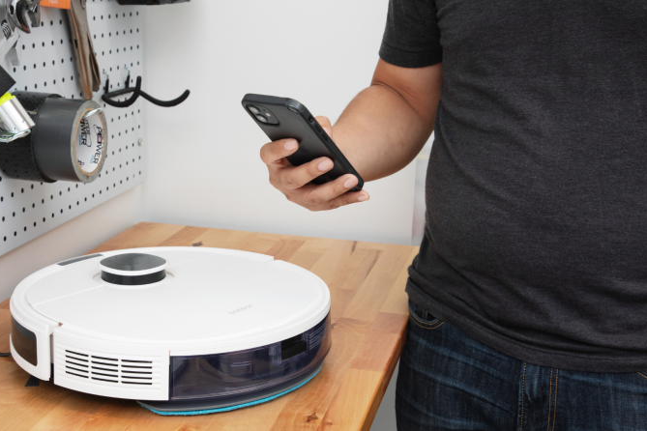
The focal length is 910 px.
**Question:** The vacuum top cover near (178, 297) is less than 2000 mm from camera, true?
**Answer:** Yes

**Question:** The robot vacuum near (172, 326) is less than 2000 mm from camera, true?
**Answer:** Yes

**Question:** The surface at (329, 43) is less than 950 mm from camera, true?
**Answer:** No

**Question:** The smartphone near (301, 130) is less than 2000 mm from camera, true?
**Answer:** Yes

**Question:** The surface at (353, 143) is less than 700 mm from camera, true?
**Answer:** No

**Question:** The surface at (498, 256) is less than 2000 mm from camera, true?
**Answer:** Yes

